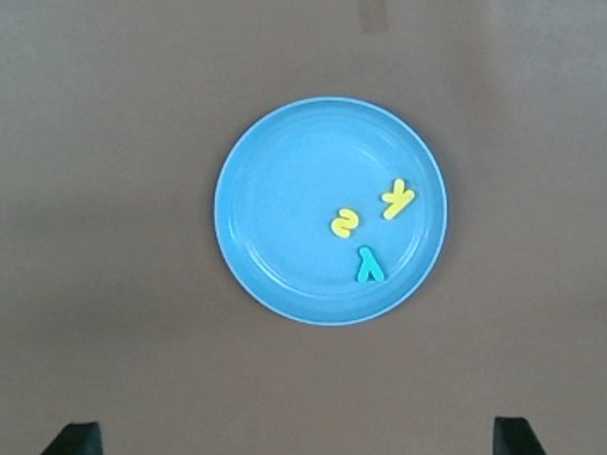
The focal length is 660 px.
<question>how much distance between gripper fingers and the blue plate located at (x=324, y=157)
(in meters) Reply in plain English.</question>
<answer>0.421 m from the fingertips.</answer>
